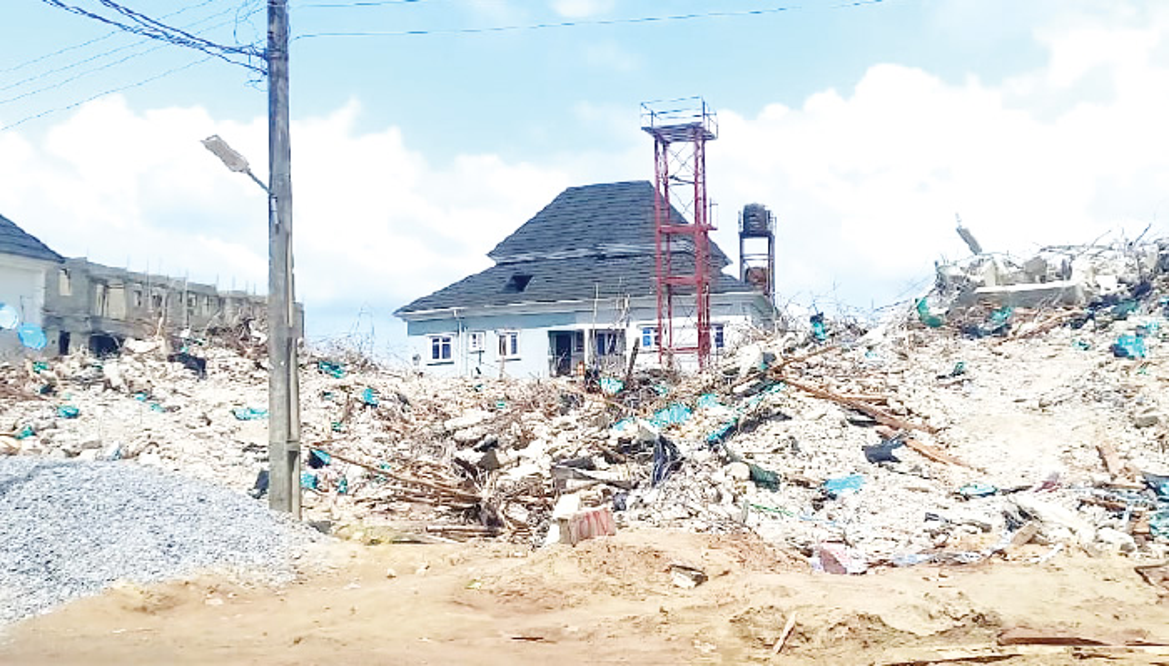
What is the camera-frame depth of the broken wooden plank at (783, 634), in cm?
666.8
